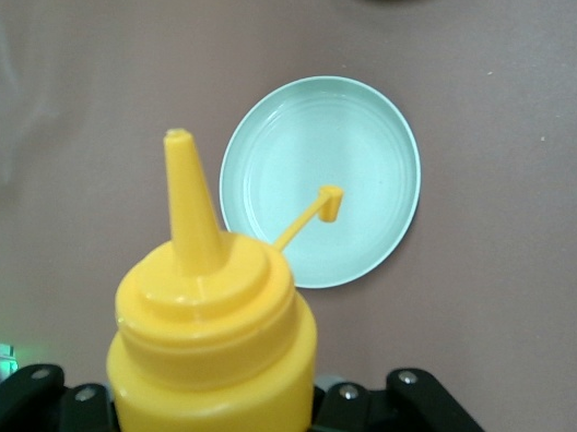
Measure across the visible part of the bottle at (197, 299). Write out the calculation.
Physical size: about 4.5 cm
Endpoints: (118, 289), (312, 314)
Size in the image = sqrt((312 - 118)^2 + (314 - 289)^2) = 196 px
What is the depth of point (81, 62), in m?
0.599
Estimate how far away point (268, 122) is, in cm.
43.7
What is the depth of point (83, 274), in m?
0.549
